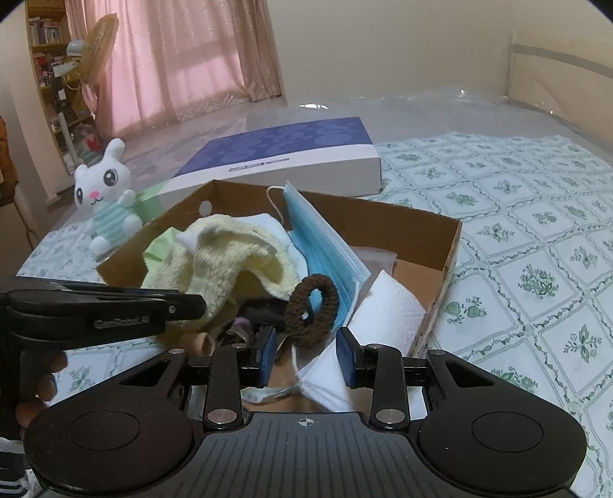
The depth of the point at column 383, row 37 is 92.9 cm.
The depth of the point at column 77, row 229 is 54.5 cm.
The depth of the point at column 545, row 300 is 20.8 cm.
The depth of the point at column 403, row 71 is 103.2 cm.
The depth of the point at column 487, row 393 is 5.8 cm.
The depth of the point at column 408, row 45 is 95.2 cm.
The point at column 425, row 169 has a depth from the camera of 43.6 cm.
Measured point to point, the point at column 487, row 393 and the point at column 425, row 169 are 45.2 cm apart.
